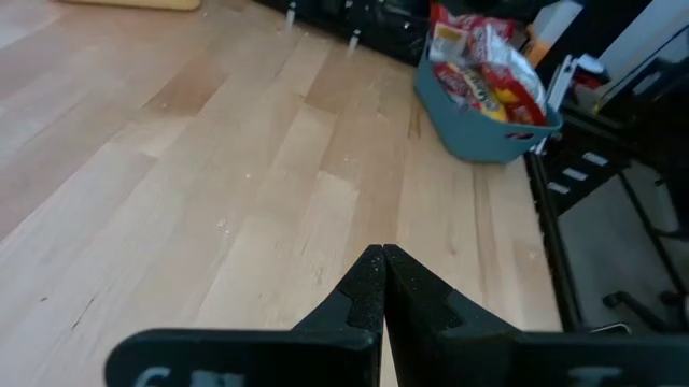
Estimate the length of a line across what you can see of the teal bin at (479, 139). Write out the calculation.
Actual span ≈ 18.1 cm
Opposite edges: (416, 90), (531, 145)
Span in pixels = √((531 − 416)² + (145 − 90)²) = 127 px
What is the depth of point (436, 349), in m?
0.058
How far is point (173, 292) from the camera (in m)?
0.252
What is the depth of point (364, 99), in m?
0.481
